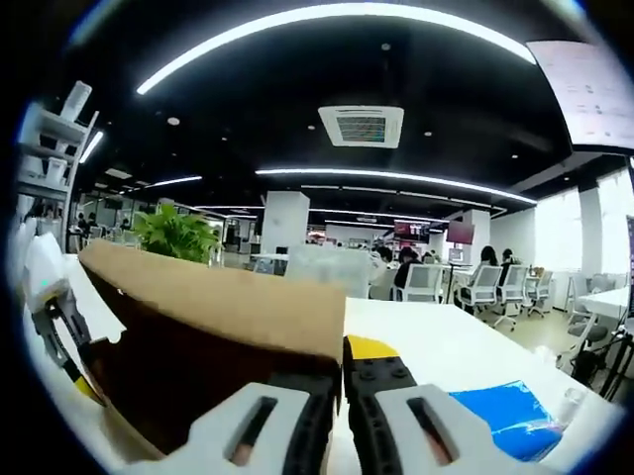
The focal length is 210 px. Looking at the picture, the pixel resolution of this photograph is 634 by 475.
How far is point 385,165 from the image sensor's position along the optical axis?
11.214 feet

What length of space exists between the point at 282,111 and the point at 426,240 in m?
2.886

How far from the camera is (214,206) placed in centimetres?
444.8

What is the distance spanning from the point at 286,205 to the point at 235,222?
1.348m

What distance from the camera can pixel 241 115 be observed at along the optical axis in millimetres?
2214

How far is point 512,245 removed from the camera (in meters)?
3.573

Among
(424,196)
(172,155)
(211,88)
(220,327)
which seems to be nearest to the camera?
(220,327)

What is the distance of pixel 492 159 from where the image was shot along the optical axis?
2.461 metres

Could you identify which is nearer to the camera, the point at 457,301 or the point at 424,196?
the point at 457,301

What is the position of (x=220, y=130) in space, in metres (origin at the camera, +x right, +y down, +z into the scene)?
(-1.728, -1.689, 2.499)

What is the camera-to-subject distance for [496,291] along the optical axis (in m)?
2.273

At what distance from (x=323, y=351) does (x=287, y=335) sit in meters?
0.015

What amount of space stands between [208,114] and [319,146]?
70.31 inches

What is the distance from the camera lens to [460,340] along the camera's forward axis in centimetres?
47.7

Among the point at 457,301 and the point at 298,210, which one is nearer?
the point at 457,301

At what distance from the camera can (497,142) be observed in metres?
2.026

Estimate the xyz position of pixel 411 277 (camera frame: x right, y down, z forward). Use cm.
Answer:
(93.8, 44.2, 238.7)

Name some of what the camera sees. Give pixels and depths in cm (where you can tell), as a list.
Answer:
- blue sheet (505,416)
- green plant (178,235): 55.6 cm
